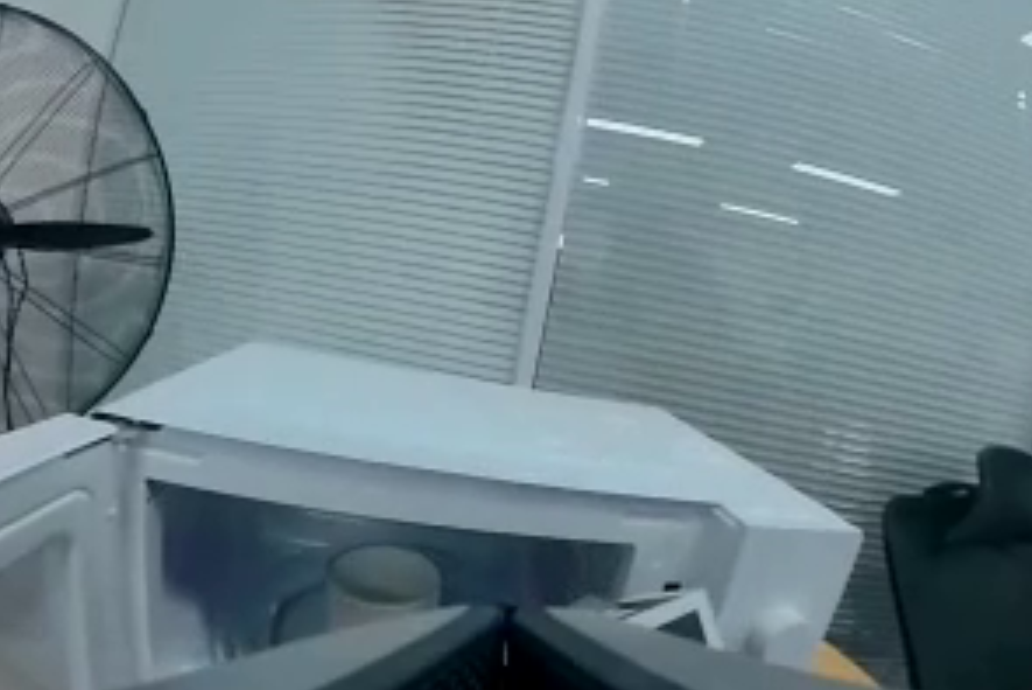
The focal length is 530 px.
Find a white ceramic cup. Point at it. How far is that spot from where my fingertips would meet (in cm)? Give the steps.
Where the fingertips would meet: pixel (530, 597), depth ≈ 11.0 cm
White ceramic cup: pixel (376, 579), depth ≈ 33.0 cm
Ahead = object depth - fingertip depth = 33.0 - 11.0 = 22.0 cm
Right of the fingertips ≈ -8.6 cm
Down from the fingertips ≈ 9.6 cm
Total distance = √(ahead² + right² + down²) = √(22.0² + (-8.6)² + 9.6²) = 25.5 cm
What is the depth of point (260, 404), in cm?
30.9
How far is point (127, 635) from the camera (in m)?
0.24
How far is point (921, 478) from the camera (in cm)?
84.8
